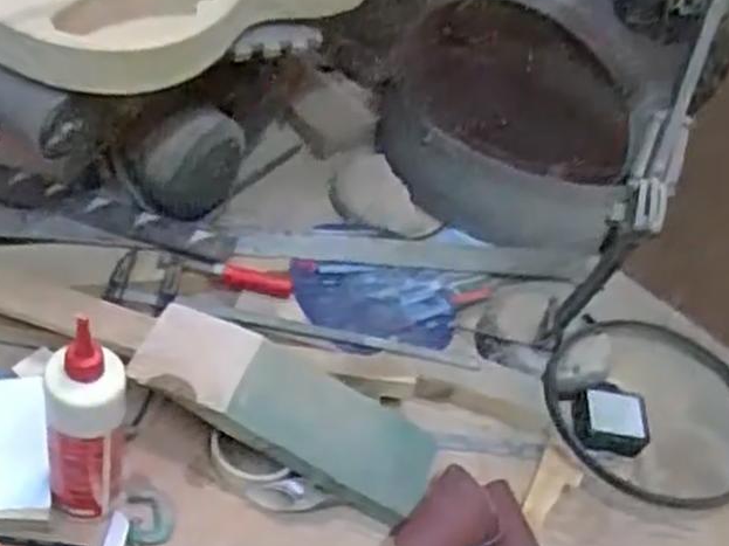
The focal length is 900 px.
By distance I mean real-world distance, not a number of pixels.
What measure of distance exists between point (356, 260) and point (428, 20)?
1.045 feet

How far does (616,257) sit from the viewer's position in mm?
893

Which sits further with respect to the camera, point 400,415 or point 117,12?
point 400,415

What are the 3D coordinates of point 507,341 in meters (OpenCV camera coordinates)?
(0.149, 0.079, 1.018)

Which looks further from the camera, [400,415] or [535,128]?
[535,128]

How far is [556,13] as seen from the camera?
3.575 ft

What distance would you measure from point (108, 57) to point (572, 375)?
57.7cm

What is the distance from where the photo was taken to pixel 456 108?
4.024ft

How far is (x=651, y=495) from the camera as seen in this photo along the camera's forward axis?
0.93 metres

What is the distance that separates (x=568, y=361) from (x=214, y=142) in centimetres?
45.5

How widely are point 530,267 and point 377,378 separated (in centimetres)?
29.0

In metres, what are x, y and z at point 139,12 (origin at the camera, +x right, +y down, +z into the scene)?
(-0.194, -0.219, 0.787)

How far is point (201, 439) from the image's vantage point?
33.98 inches

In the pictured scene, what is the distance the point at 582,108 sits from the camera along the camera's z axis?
113.5cm

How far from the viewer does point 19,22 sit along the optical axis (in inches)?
28.65

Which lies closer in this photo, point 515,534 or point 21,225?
point 515,534

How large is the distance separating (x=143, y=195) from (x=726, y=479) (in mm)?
683

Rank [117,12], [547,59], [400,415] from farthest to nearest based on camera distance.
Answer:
1. [547,59]
2. [400,415]
3. [117,12]

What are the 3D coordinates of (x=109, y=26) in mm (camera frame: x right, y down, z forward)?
(-216, -204, 766)

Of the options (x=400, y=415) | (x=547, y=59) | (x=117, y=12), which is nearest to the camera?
(x=117, y=12)

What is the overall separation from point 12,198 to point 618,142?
27.32 inches

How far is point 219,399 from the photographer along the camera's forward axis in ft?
2.65

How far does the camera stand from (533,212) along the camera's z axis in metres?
1.13
